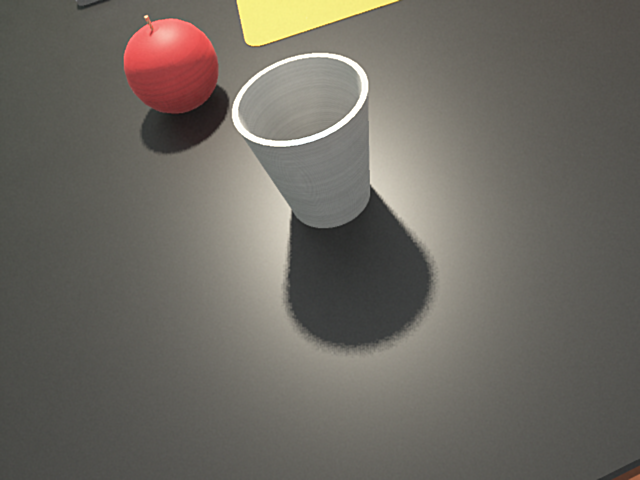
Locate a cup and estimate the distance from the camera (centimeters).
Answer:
(306,109), 32.0 centimeters

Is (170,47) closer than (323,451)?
No

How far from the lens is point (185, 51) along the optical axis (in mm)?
382

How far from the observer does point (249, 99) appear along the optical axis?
0.29 m

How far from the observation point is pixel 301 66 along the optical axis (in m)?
0.30

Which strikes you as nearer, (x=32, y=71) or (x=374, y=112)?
(x=374, y=112)

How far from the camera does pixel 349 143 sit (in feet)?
0.89

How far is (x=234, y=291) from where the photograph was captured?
0.31 meters

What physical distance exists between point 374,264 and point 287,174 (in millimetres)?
70

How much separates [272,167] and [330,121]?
6.3 centimetres

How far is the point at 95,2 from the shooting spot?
1.922 feet

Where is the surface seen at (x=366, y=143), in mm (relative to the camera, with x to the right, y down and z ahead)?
(25, -52, 289)

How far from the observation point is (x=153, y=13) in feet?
1.78

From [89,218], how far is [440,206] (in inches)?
9.50

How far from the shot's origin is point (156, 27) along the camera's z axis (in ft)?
1.27

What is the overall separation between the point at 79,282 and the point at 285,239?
137mm

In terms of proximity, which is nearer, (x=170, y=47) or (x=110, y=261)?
(x=110, y=261)

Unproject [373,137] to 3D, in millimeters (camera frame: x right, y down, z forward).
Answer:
(36, -69, 362)
